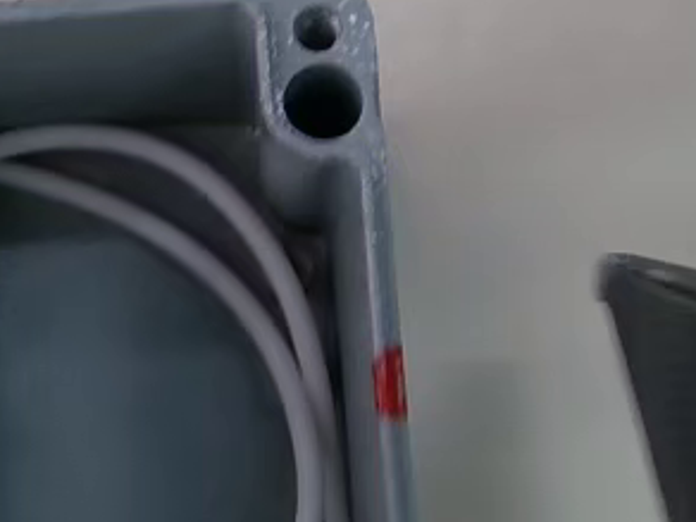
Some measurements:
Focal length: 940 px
I'd like the distance from the camera to the point at [401, 420]. Reply in plain English.
8.1 cm or so.
I'd like the distance from the camera to the point at [525, 144]. Reply in plain English.
12.1 cm or so.
I'd like the distance from the camera to the point at [361, 151]. Reply in plain English.
8.6 cm or so.
I'd like the distance from the camera to the point at [520, 110]. Reply in plain English.
12.3 cm or so.
I'd like the distance from the camera to the point at [504, 384]. Reply in plain English.
11.0 cm or so.
